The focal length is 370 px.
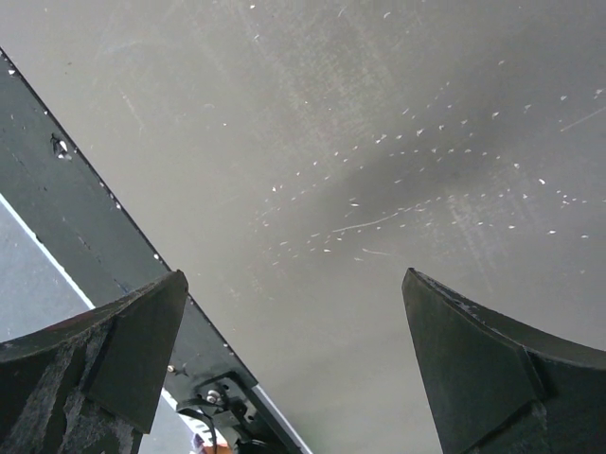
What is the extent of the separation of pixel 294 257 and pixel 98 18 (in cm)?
21.5

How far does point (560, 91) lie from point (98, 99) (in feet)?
0.986

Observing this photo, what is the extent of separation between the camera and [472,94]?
0.639 ft

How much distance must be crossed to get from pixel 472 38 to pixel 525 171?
76 mm

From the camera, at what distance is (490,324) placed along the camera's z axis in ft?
0.302

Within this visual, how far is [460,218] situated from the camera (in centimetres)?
22.3

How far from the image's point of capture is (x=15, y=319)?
44.4cm

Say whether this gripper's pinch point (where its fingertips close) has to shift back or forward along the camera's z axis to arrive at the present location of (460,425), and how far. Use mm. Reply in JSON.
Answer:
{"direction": "back", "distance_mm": 50}

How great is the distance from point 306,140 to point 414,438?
261 millimetres

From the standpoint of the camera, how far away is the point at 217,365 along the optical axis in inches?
13.97

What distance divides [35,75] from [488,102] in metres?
0.329

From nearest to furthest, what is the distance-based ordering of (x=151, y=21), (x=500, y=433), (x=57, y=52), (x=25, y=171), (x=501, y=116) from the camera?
(x=500, y=433) < (x=501, y=116) < (x=151, y=21) < (x=57, y=52) < (x=25, y=171)

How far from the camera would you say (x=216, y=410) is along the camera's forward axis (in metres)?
0.376

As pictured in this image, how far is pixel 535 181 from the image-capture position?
0.201 meters

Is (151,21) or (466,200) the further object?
(151,21)

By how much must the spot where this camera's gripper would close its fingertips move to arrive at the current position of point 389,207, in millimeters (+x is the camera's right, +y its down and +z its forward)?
(59, -35, 87)

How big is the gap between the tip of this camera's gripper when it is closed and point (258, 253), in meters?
0.141

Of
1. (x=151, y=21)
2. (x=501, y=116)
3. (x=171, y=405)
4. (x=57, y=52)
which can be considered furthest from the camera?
(x=171, y=405)

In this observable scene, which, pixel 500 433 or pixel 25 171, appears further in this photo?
pixel 25 171

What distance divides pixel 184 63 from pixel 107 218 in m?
0.159

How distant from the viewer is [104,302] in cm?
36.9

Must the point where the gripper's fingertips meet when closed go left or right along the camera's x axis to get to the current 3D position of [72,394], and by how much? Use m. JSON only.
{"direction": "left", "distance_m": 0.044}

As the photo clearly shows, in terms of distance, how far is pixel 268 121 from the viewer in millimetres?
240

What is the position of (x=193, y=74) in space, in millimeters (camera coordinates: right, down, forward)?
(-72, -104, 244)

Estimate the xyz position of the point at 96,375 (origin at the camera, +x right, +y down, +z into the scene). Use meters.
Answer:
(-0.048, 0.034, 0.084)

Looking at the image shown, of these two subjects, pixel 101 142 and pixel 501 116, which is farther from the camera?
pixel 101 142

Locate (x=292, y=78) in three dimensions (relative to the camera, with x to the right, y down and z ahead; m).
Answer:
(-0.007, -0.092, 0.224)
